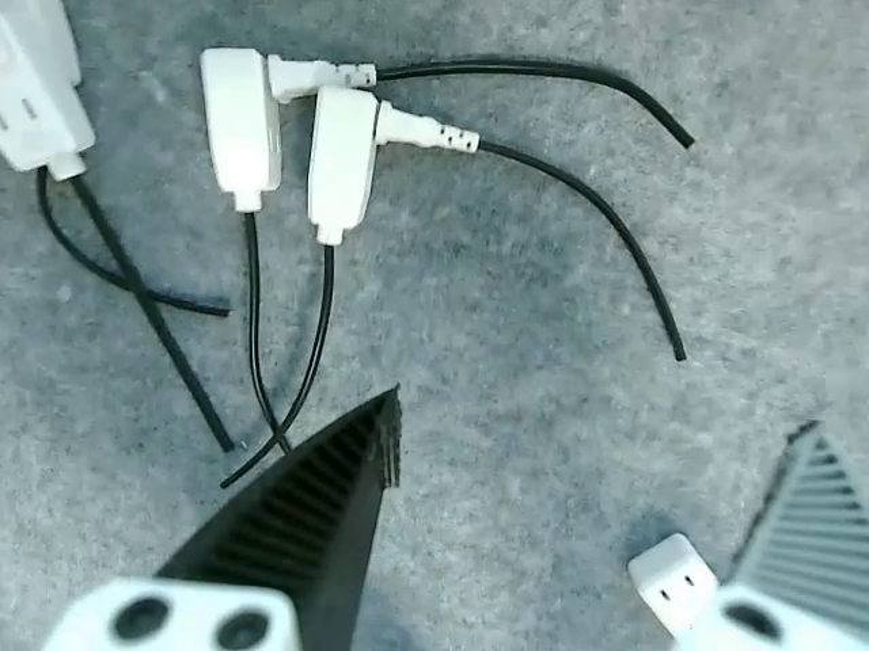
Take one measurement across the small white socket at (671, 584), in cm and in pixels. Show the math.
True size ~ 2.8 cm
Opposite edges: (647, 603), (704, 560)
Size in the image = sqrt((704 - 647)**2 + (603 - 560)**2) = 71 px
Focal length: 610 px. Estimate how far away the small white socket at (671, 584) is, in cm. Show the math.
Distance from the camera = focal length * true size / size in the image = 610 * 2.8 / 71 = 24.1 cm
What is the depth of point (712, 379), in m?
0.226
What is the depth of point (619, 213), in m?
0.215
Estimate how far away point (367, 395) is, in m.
0.237
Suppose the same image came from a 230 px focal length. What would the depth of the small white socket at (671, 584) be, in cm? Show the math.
Distance from the camera = focal length * true size / size in the image = 230 * 2.8 / 71 = 9.1 cm
